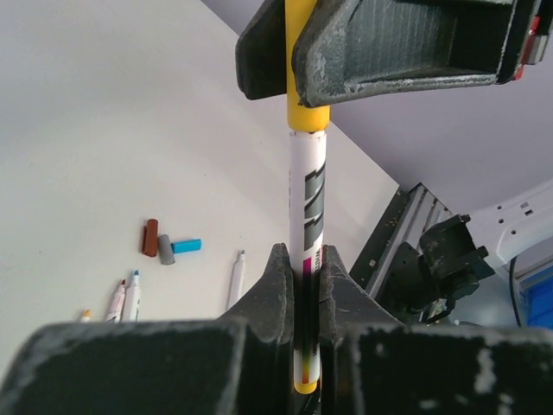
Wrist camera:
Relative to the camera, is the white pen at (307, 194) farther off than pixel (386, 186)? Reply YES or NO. NO
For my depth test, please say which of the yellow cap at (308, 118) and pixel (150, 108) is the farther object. pixel (150, 108)
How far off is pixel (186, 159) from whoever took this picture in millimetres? ~487 millimetres
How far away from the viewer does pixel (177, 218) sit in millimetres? ~429 millimetres
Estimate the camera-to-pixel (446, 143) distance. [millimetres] ~691 millimetres
